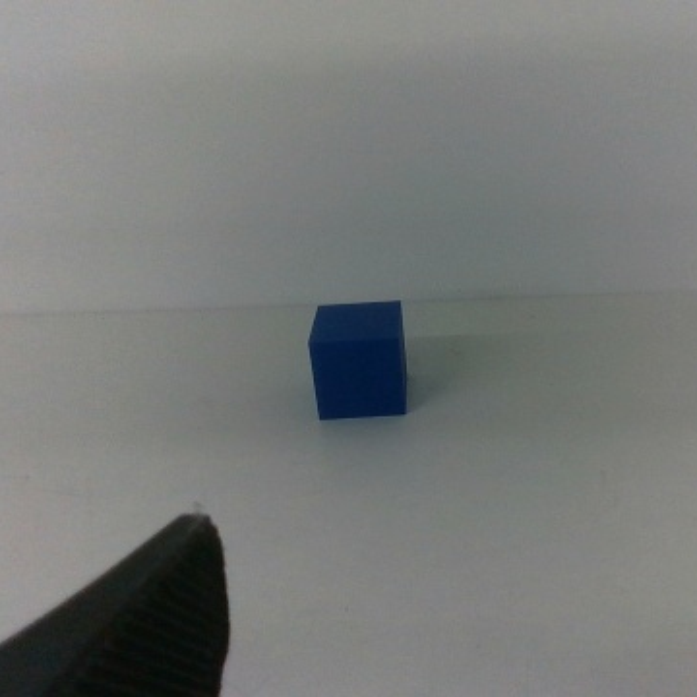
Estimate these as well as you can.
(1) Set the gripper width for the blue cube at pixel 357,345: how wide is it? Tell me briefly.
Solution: Maybe 0.051 m.
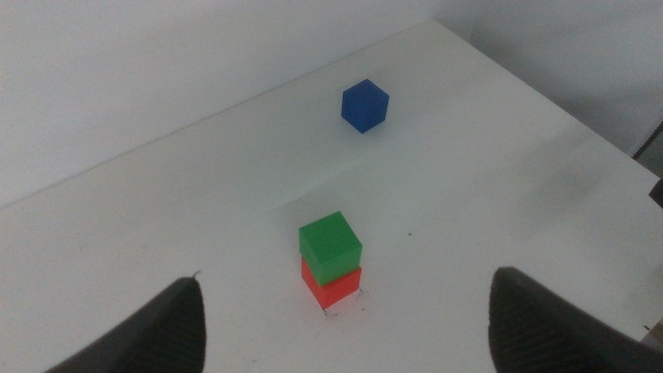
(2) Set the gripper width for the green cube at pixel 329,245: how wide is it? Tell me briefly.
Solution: Maybe 0.059 m.
